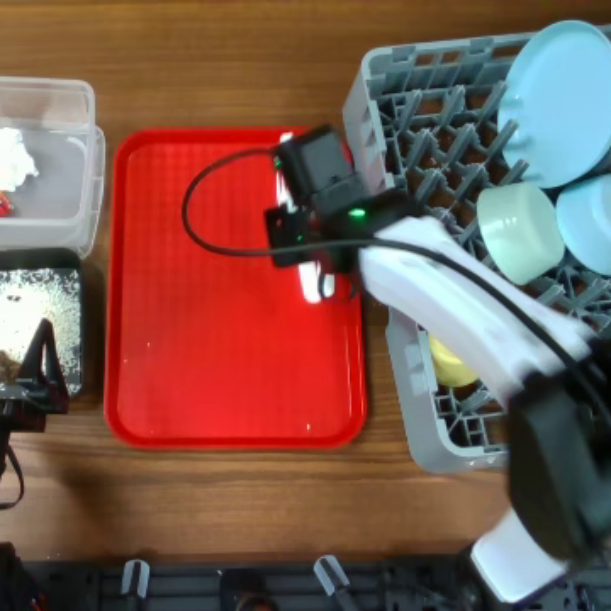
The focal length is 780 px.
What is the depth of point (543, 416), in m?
0.438
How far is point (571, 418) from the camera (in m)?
0.442
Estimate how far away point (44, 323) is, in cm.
72.7
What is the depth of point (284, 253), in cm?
79.2
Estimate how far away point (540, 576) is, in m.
0.587
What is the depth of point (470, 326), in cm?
50.7
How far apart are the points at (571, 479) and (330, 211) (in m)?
0.300
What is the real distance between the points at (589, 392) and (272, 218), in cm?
37.3
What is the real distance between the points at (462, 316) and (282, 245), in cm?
29.9
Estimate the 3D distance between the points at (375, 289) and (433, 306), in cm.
7.4
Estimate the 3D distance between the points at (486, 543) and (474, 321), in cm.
24.8
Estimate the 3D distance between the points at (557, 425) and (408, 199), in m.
0.236
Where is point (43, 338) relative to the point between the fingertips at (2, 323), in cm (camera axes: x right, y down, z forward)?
4.7, 1.3, -3.4
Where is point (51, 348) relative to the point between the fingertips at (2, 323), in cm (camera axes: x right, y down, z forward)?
5.2, 2.4, -2.0
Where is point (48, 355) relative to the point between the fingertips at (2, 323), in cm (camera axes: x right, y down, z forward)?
4.9, 3.0, -2.0
